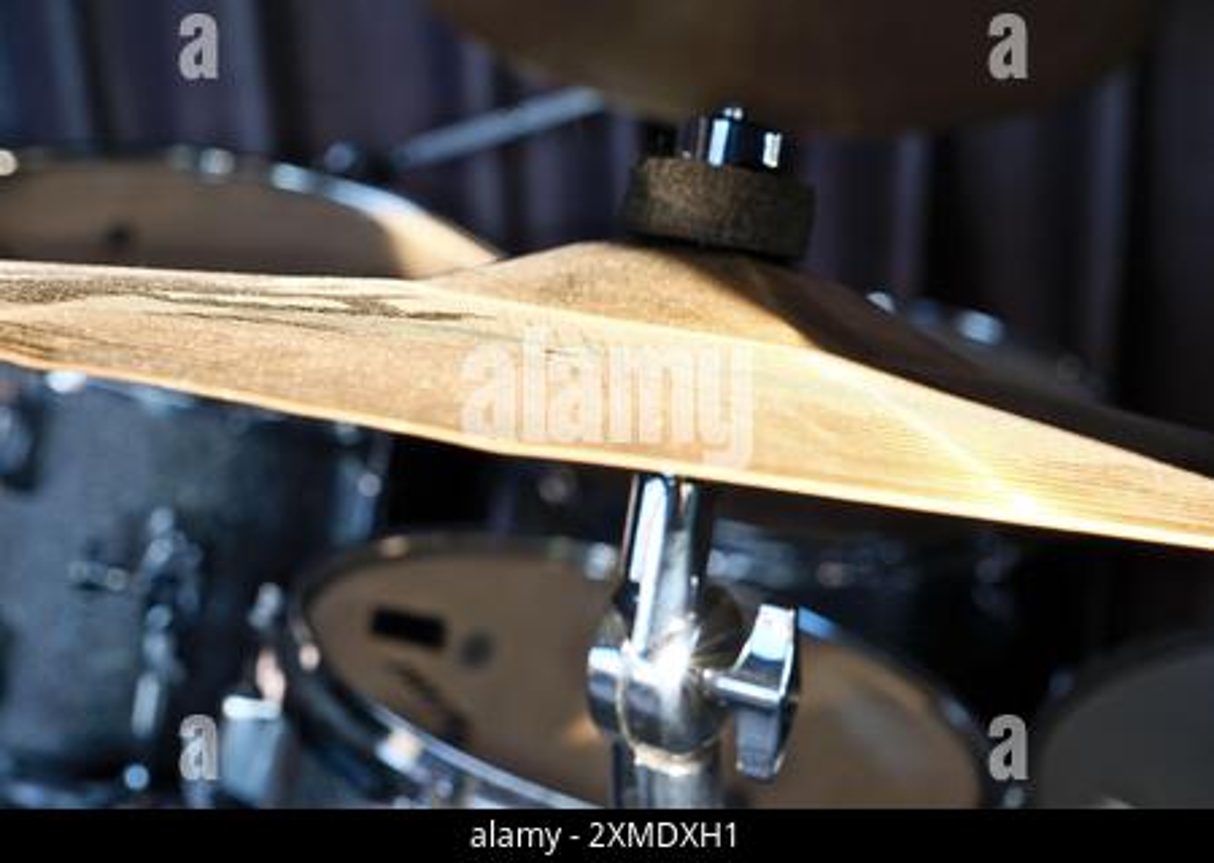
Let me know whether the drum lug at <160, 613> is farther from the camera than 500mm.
yes
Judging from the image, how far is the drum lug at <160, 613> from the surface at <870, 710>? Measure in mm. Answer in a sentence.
Taking depth into account, the drum lug at <160, 613> and the surface at <870, 710> are 445mm apart.
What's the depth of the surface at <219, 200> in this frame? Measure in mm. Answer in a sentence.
The camera's distance to the surface at <219, 200> comes out to 1256mm.
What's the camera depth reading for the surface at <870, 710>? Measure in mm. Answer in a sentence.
The surface at <870, 710> appears at a camera distance of 957mm.
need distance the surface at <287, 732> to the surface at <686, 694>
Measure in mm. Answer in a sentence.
The vector from the surface at <287, 732> to the surface at <686, 694> has a length of 261mm.
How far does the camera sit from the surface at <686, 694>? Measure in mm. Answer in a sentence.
From the lens, the surface at <686, 694> is about 703mm away.
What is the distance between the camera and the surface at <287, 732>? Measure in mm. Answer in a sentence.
In this image, the depth of the surface at <287, 732> is roughly 894mm.
